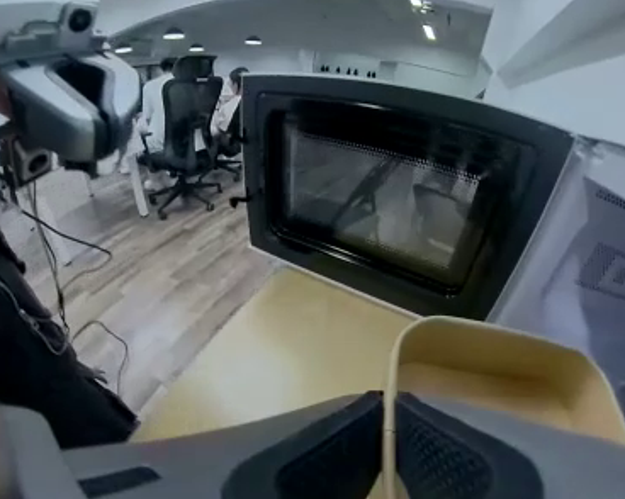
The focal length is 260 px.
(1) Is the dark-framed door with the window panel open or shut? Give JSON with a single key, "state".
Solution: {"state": "open"}
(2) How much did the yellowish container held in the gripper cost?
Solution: Can't tell from the photo.
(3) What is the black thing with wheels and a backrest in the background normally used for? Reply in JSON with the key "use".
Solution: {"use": "sitting on"}
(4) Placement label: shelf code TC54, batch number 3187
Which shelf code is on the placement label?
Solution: The shelf code is TC54.
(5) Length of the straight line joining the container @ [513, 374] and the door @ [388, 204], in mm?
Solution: 208 mm.
